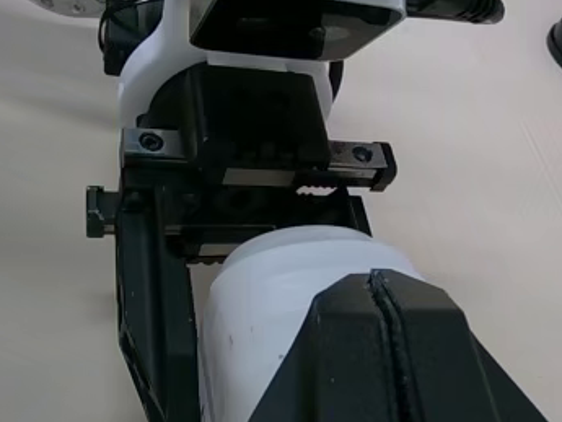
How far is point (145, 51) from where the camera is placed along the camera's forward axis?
6.64 inches

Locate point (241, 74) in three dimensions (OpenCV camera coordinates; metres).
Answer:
(-0.010, -0.034, 0.162)

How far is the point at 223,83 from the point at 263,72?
0.040 feet

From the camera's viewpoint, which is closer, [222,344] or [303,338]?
[303,338]

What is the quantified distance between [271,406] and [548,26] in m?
0.445

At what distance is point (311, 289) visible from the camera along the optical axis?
103 mm

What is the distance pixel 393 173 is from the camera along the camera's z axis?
0.580ft

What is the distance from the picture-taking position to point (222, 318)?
108 millimetres

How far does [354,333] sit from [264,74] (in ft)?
0.357

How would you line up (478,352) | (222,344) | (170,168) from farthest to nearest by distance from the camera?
(170,168) → (222,344) → (478,352)

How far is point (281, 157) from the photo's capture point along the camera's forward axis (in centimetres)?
15.7

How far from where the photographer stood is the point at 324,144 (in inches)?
6.43

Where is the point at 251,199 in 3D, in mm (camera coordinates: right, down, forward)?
(-7, -3, 168)

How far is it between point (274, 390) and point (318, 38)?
0.092m

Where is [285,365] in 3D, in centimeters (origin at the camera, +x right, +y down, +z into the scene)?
(0.1, 1.7, 7.1)

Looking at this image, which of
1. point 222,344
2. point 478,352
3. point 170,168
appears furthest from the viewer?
point 170,168

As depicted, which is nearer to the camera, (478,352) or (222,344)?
(478,352)

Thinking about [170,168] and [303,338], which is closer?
[303,338]

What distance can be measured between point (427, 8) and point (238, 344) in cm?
11.0

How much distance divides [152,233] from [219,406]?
6.0 cm

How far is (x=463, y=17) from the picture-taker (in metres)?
0.174

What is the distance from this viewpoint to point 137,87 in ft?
0.562

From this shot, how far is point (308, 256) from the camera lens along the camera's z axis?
0.108 meters
